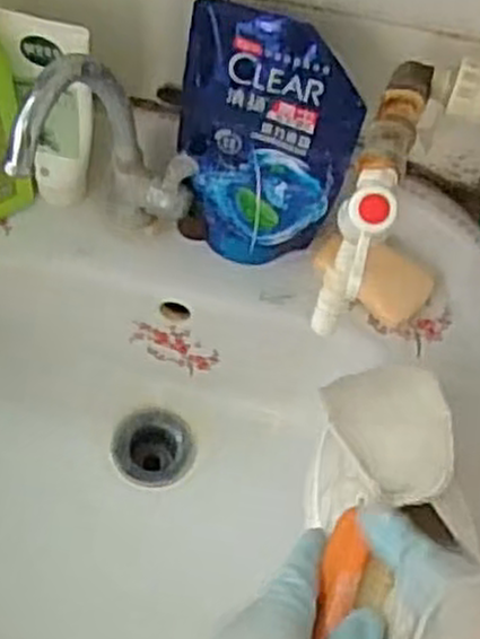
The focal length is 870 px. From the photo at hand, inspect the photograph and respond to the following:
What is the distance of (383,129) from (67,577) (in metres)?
0.407

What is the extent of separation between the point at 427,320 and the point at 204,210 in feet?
0.580

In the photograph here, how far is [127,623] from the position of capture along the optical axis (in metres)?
0.659

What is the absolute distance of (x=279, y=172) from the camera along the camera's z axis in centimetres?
57.4

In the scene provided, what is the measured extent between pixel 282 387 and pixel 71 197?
0.220 metres

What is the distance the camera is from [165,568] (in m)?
0.678

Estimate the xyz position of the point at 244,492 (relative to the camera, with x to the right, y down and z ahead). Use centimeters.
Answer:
(0.4, 13.9, 69.2)

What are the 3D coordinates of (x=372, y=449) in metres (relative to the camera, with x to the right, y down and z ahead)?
(0.078, 0.078, 0.520)

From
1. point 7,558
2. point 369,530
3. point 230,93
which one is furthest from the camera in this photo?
point 7,558

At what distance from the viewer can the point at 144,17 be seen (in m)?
0.563

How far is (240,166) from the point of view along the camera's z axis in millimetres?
582

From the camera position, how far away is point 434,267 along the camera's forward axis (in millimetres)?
636

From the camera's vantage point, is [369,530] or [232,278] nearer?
[369,530]

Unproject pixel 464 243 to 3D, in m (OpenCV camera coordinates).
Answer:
(0.157, -0.053, 0.623)

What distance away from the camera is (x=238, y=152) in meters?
0.574

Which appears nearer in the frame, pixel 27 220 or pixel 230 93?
pixel 230 93

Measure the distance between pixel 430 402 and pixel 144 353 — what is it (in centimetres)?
25.3

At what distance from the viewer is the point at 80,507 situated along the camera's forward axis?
2.210ft

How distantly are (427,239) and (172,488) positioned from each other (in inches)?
10.90

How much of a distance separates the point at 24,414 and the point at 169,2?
320 millimetres

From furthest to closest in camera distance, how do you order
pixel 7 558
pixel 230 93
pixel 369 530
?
pixel 7 558 > pixel 230 93 > pixel 369 530

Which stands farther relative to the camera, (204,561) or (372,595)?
(204,561)

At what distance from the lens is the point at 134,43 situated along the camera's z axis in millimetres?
582
